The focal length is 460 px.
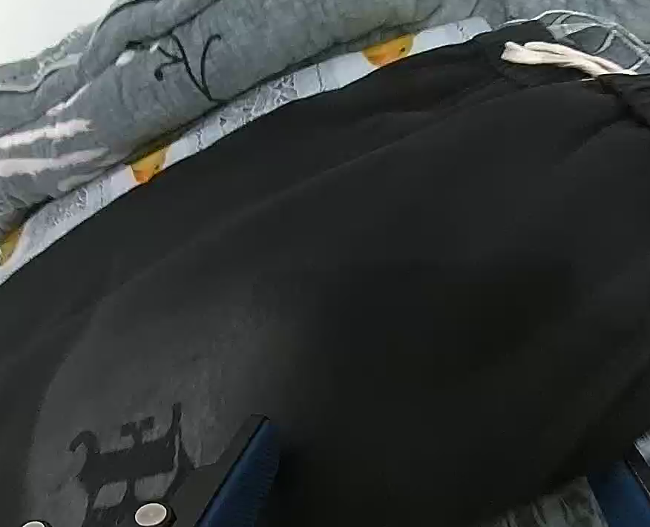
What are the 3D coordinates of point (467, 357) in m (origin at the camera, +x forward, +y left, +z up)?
(0.110, -0.035, -0.024)

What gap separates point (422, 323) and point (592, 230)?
5.4 cm

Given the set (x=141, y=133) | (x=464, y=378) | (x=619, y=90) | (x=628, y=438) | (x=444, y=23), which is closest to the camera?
(x=628, y=438)

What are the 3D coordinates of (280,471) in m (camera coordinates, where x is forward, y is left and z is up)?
(0.115, 0.014, -0.055)

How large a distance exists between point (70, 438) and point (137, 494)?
0.057 meters

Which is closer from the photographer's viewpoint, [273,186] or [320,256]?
[320,256]

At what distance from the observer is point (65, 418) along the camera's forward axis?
175 mm

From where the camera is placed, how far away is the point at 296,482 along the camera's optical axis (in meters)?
0.111

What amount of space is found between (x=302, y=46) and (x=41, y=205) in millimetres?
355

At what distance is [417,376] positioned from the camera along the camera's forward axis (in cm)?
11.4

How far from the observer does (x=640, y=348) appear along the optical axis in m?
0.088

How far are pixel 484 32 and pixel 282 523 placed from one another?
31.4 centimetres

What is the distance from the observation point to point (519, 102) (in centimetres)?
15.6

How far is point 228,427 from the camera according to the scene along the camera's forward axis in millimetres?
134

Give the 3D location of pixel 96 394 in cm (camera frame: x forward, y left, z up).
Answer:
(17.5, 10.1, -5.2)

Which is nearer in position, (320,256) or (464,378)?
(464,378)

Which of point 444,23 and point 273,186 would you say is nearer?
point 273,186

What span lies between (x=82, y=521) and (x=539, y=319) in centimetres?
16.9

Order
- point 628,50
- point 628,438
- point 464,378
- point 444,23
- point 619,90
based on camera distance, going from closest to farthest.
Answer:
point 628,438 < point 464,378 < point 619,90 < point 628,50 < point 444,23

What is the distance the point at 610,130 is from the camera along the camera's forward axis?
0.130 m

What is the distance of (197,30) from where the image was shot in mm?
346

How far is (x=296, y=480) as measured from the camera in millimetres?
111
